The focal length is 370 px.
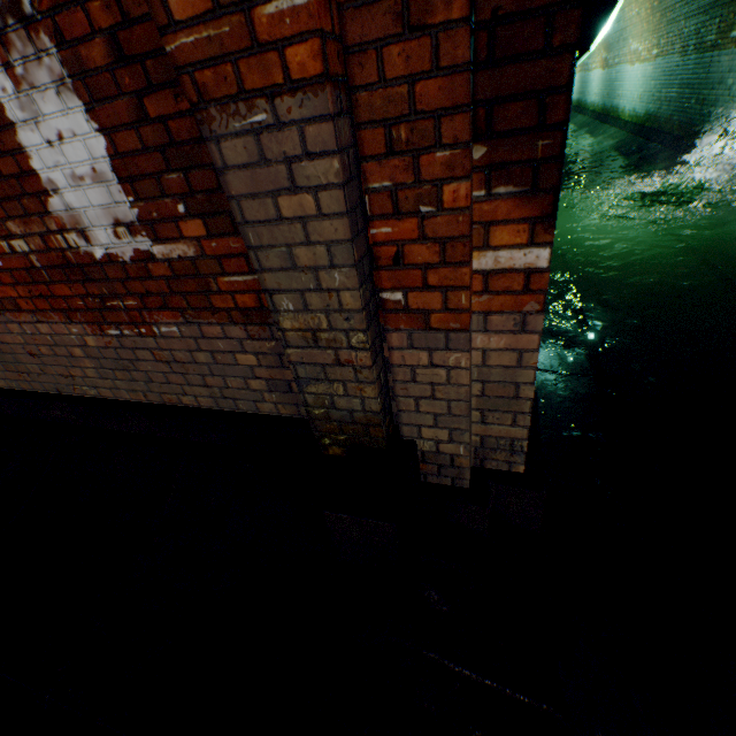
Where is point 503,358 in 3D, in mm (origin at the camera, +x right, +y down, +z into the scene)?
(622, -45, 1695)

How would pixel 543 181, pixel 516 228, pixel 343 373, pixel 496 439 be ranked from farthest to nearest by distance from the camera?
1. pixel 496 439
2. pixel 343 373
3. pixel 516 228
4. pixel 543 181

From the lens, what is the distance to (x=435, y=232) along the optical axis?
130 centimetres

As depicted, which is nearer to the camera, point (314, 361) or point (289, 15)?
point (289, 15)

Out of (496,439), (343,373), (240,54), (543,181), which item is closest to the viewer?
(240,54)

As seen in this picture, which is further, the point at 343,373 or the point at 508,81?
the point at 343,373

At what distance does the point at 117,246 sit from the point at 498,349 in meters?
1.97

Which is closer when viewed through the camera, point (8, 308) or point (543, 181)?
point (543, 181)

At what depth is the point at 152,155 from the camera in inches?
61.0

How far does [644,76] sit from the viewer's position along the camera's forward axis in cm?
1152

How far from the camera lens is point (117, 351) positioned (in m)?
2.43

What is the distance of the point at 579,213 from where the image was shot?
764 cm

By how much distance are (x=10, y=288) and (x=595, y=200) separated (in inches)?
390

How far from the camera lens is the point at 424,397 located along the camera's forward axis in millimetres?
1762

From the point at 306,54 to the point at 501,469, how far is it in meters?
2.05

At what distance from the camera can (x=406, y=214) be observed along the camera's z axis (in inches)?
50.9

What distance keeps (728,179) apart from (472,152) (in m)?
8.43

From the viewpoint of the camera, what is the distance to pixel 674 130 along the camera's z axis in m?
9.36

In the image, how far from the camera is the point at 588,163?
11.5 metres

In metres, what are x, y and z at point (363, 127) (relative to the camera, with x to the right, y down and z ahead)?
(-0.01, -0.77, 1.17)

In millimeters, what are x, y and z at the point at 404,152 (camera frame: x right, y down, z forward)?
(116, -693, 1183)

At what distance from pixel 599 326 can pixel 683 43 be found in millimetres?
10227

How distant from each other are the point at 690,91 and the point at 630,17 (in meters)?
6.53
